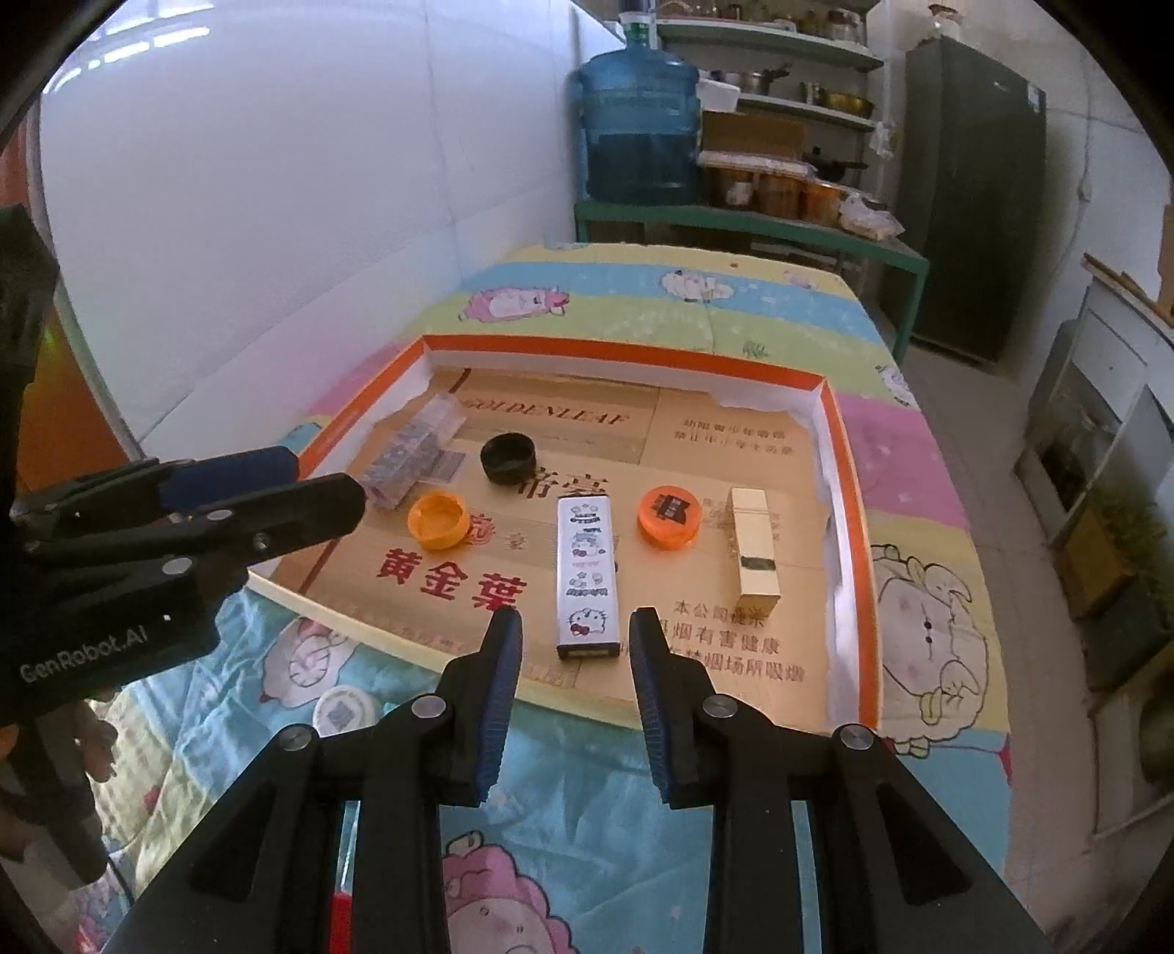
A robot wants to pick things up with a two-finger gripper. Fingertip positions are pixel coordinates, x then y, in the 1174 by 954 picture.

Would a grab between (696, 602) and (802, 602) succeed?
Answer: Yes

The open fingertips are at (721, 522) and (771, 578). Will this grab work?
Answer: No

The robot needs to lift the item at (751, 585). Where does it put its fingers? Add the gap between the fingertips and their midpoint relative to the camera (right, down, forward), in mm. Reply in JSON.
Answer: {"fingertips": [[705, 556], [785, 560]], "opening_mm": 40, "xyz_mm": [78, 26, 200]}

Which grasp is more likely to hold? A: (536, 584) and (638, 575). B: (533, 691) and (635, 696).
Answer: A

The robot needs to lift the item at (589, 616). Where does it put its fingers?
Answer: [[535, 580], [639, 575]]

